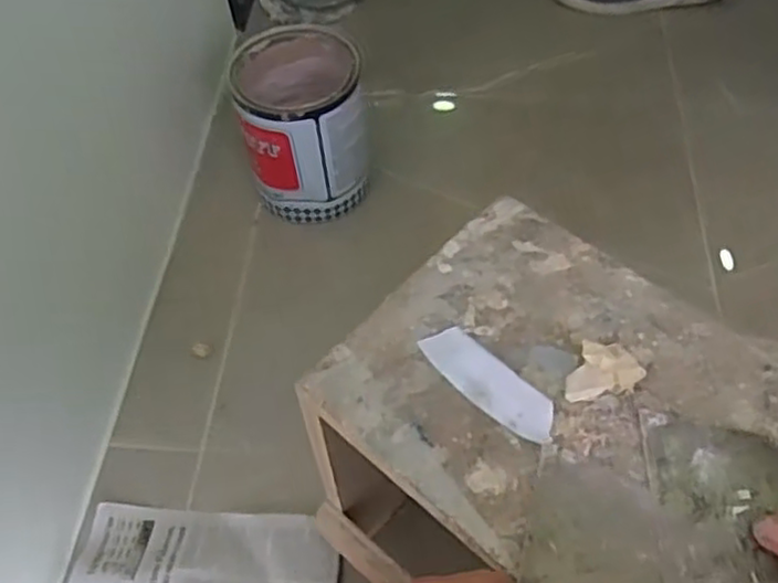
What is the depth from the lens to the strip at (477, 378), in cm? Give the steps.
Edges: (423, 339), (551, 440)
Actual size parallel to the image plane ≈ 10.4 cm
Apparent size = √((551 - 423)² + (440 - 339)²) = 163 px
Focal length ≈ 770 px
Distance from the camera = focal length · actual size / apparent size = 770 · 10.4 / 163 = 49.1 cm
